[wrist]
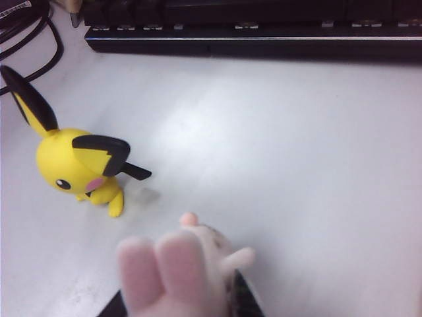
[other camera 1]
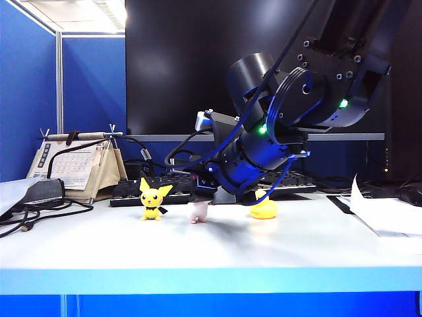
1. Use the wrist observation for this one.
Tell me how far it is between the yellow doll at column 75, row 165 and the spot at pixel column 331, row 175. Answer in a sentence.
They're about 11.8 cm apart.
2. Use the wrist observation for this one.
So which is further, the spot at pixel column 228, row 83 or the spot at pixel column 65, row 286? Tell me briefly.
Probably the spot at pixel column 228, row 83.
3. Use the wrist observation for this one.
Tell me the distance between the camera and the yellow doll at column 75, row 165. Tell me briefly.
Somewhere near 12.5 cm.
